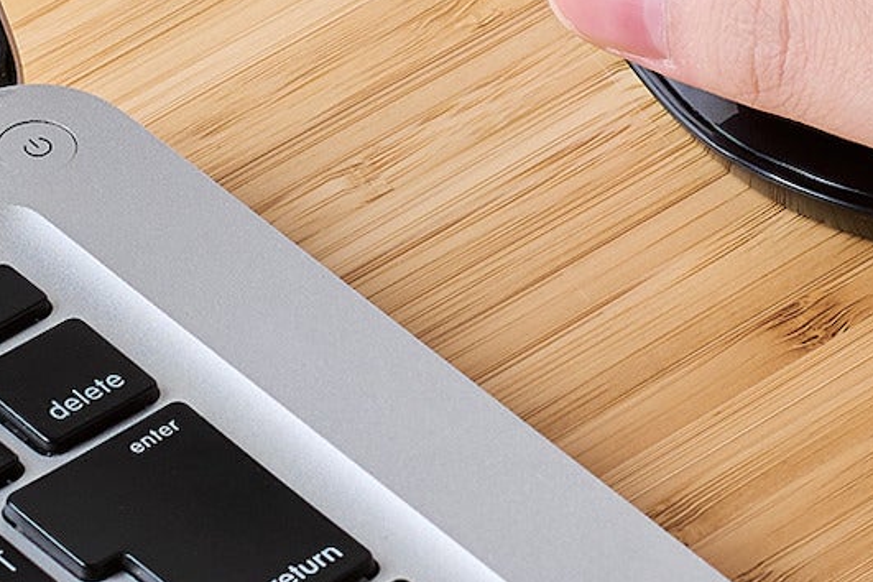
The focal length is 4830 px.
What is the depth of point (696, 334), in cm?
61.1
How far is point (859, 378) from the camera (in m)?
0.604
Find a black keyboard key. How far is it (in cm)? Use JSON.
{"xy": [193, 530], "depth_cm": 55.4}
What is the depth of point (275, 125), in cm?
64.0
